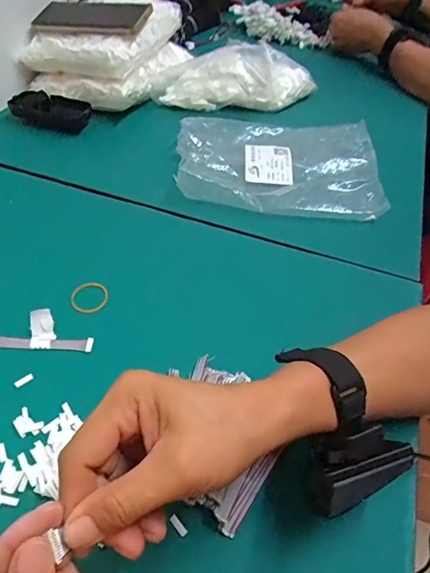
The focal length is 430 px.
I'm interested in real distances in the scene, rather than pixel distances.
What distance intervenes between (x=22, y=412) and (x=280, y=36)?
0.893 metres

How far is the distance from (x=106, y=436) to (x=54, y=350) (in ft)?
0.602

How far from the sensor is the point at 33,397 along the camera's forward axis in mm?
336

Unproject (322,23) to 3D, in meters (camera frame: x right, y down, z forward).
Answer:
(0.267, -0.654, 1.068)

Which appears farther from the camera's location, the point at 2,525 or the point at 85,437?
the point at 2,525

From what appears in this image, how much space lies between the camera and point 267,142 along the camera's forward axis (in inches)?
23.47

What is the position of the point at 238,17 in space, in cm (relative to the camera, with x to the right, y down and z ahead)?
(5.1, -58.0, 92.7)

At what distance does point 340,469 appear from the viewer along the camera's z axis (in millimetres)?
246

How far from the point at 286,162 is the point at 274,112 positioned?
18.3 centimetres

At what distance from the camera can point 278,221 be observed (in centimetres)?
50.5

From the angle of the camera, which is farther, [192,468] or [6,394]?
[6,394]

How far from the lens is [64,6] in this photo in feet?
2.156

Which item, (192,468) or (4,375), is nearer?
(192,468)

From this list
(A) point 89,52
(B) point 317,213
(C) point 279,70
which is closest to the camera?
(B) point 317,213

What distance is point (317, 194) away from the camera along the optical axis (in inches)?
20.33

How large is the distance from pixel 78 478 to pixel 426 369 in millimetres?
232

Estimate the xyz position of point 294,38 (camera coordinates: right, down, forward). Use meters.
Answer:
(0.170, -0.532, 0.920)

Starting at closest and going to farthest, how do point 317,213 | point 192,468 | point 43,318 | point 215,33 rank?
point 192,468
point 43,318
point 317,213
point 215,33

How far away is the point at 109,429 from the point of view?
205mm

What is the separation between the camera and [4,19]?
2.042 ft

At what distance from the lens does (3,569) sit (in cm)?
17.7

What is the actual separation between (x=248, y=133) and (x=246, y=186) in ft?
0.417

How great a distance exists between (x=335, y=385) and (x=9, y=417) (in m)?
0.237
